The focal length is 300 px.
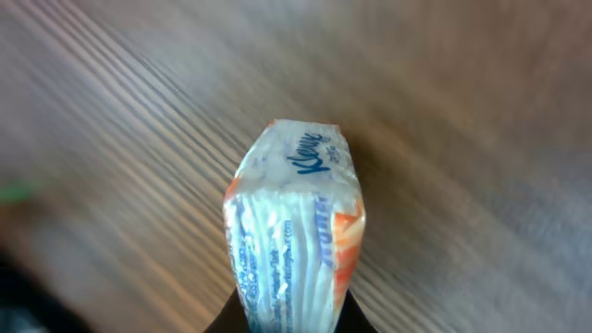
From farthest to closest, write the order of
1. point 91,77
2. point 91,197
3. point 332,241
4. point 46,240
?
point 46,240 → point 91,197 → point 91,77 → point 332,241

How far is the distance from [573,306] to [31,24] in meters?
0.263

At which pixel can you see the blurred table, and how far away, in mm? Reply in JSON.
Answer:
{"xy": [481, 110], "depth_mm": 92}

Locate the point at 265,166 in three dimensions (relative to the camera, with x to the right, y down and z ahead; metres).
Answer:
(-0.007, 0.000, 0.071)

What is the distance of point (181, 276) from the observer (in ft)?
0.566

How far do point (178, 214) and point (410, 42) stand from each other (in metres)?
0.132

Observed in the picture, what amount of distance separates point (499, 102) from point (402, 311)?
0.089 meters

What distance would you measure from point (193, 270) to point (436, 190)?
0.434 feet

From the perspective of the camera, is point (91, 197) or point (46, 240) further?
point (46, 240)

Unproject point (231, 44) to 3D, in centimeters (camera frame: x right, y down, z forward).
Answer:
(-2.4, -4.7, 11.5)

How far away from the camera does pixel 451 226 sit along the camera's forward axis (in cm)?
10.6

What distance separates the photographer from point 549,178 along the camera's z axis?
0.090 m

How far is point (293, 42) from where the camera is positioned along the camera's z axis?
106mm

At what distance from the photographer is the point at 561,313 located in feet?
0.333

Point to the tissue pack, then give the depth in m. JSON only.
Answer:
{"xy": [295, 222], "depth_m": 0.060}

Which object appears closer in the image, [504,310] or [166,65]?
[504,310]

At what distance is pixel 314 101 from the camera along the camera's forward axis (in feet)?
0.361

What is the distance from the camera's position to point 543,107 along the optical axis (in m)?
0.086

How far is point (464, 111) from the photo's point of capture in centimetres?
9.3
